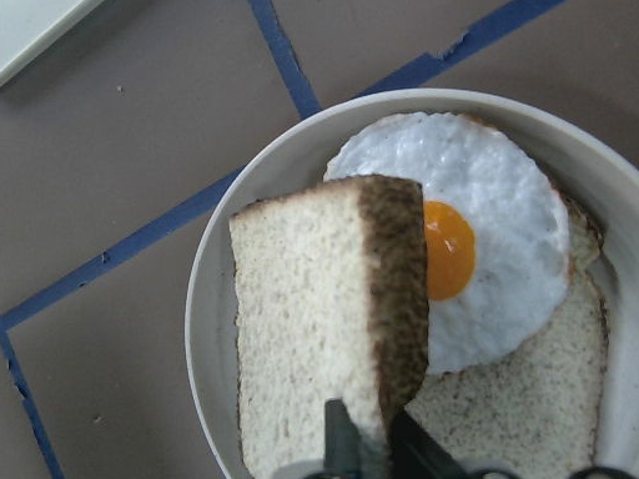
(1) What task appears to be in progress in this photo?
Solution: Assembling an egg sandwich
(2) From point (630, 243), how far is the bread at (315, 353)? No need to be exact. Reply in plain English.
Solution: Around 0.11 m.
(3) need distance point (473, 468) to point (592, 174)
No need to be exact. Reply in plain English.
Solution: The distance is about 0.11 m.
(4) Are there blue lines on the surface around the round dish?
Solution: Yes, there are
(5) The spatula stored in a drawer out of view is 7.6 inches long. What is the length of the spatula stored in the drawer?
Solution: The spatula is 7.6 inches long.
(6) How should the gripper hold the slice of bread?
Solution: Gently, without squashing it
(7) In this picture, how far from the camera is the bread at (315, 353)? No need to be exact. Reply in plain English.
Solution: 0.16 m.
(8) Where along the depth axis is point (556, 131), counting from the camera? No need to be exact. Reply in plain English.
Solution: Estimated at 0.18 m.
